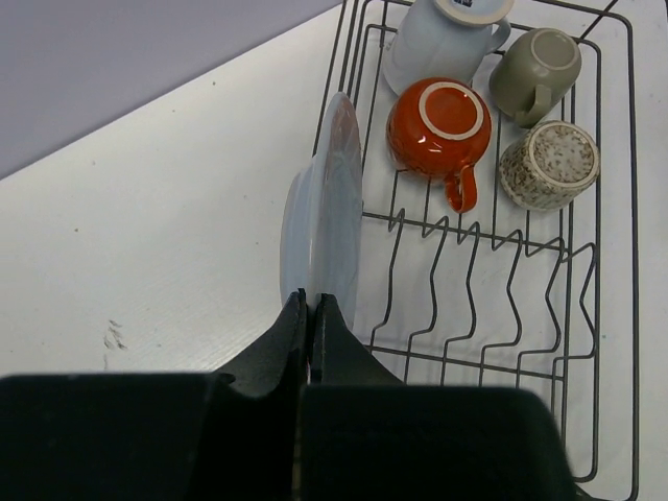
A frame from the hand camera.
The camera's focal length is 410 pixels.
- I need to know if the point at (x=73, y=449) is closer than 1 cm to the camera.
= no
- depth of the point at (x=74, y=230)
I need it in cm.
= 34.9
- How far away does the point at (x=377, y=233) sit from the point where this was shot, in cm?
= 36.5
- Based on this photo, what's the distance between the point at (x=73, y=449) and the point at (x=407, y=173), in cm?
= 37.2
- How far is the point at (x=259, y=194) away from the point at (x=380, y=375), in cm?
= 30.9
